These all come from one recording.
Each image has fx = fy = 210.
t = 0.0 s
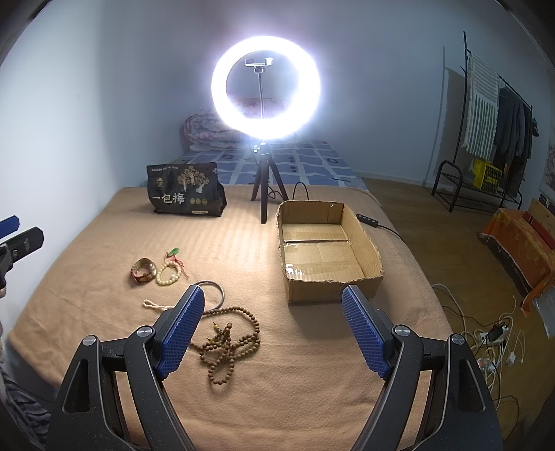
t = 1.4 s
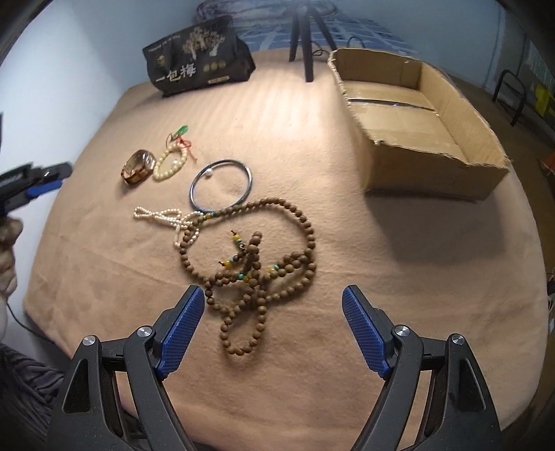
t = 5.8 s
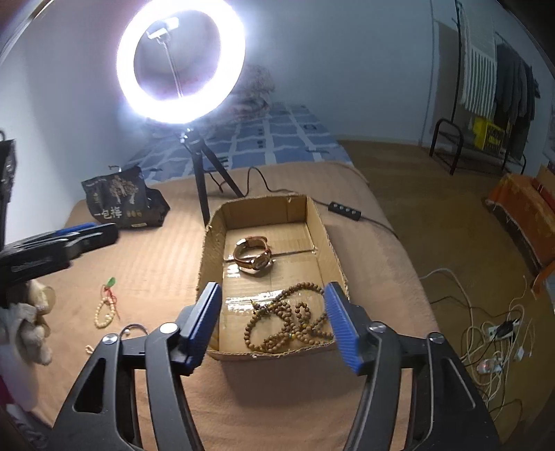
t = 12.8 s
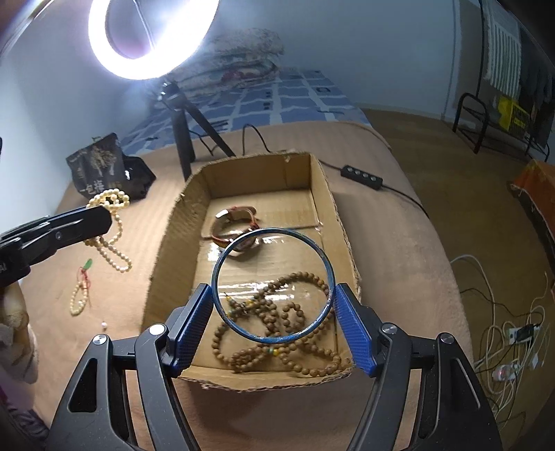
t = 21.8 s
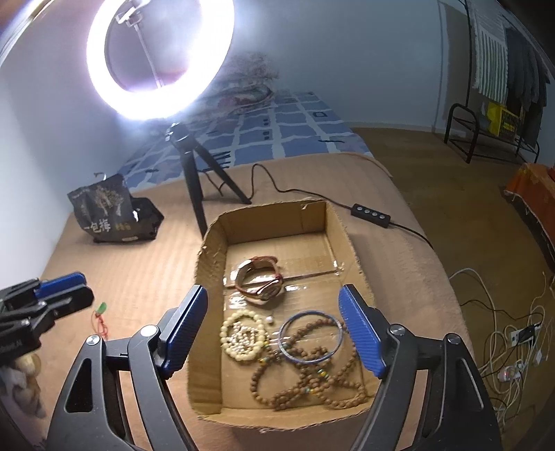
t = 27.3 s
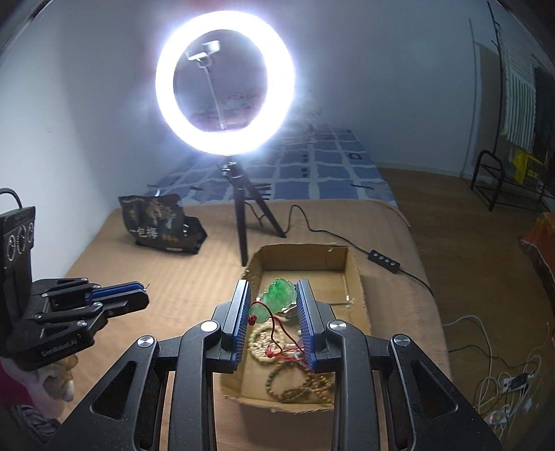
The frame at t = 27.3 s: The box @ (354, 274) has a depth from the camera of 12.2 inches.
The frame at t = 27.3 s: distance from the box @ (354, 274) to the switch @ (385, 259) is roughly 4.5 inches
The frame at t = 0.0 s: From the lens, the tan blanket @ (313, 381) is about 9.0 inches away.
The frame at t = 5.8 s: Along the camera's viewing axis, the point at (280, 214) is 15.5 inches out.
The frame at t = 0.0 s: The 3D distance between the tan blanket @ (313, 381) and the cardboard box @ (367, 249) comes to 10.2 inches.
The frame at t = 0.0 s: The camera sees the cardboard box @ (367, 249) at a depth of 15.1 inches.
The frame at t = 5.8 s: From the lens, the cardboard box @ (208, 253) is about 11.9 inches away.
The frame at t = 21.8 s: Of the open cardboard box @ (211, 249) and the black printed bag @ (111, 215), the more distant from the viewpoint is the black printed bag.
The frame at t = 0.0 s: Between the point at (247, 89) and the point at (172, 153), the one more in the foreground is the point at (172, 153).
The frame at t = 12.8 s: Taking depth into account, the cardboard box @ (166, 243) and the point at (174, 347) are 6.4 inches apart.
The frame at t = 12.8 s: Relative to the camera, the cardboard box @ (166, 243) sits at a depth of 8.1 inches.
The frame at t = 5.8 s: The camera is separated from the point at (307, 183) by 20.4 inches.
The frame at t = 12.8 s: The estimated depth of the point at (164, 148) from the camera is 19.7 inches.
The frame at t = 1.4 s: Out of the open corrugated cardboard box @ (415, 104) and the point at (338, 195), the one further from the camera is the open corrugated cardboard box @ (415, 104).
